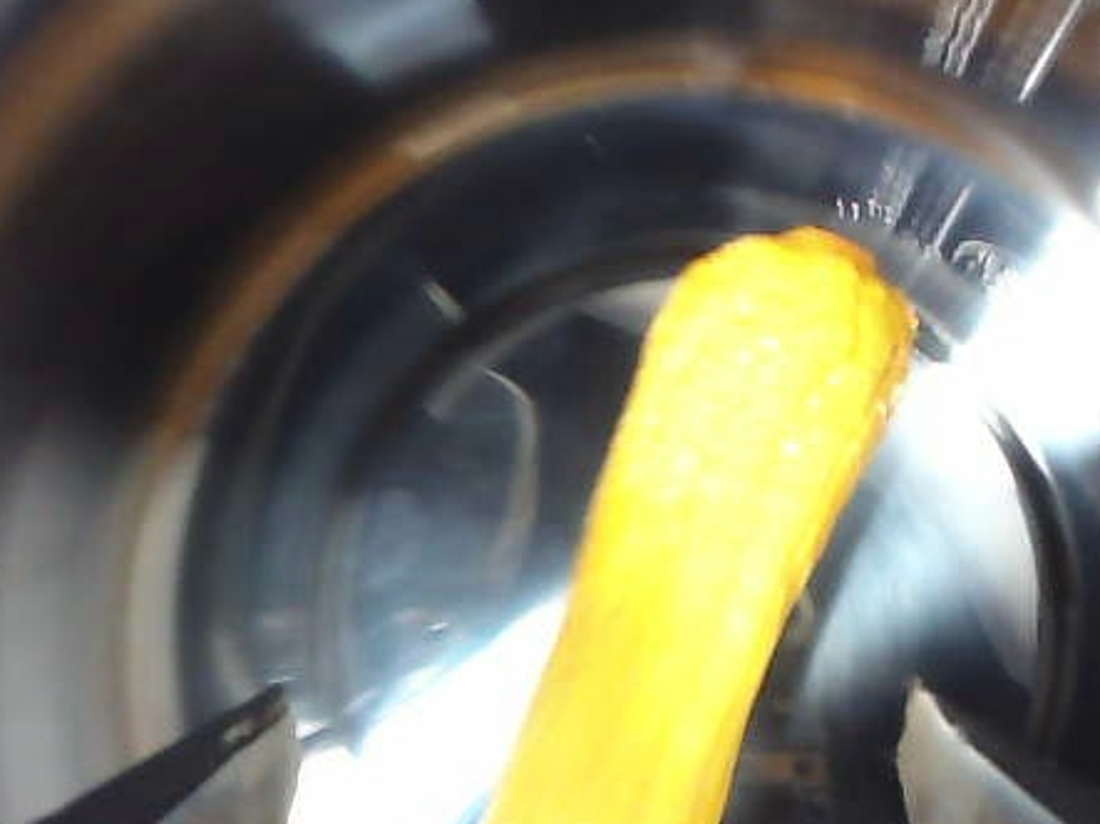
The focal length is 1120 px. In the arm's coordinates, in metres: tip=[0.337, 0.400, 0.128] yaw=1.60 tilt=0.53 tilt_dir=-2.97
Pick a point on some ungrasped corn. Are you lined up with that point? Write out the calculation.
Ungrasped corn: pixel (691, 629)
Going straight down, the gripper lands at: (609, 712)
Offset right in the image ≈ 0.011 m
Offset up in the image ≈ 0.012 m
Image right, in the arm's axes = (cos(yaw), sin(yaw)) = (cos(1.60), sin(1.60)) = (-0.029, 1.000)
Image up, in the arm's axes = (-sin(yaw), cos(yaw)) = (-1.000, -0.029)
Move = offset right × image right + offset up × image up = 0.011 × (-0.029, 1.000) + 0.012 × (-1.000, -0.029) = (-0.012, 0.011) m
Target = tip + move = (0.337, 0.400) + (-0.012, 0.011) = (0.325, 0.411) m
Distance to move = √((-0.012)² + 0.011²) = 0.016 m
Lined up (within 0.02 m)? 0.016 < 0.02, so yes
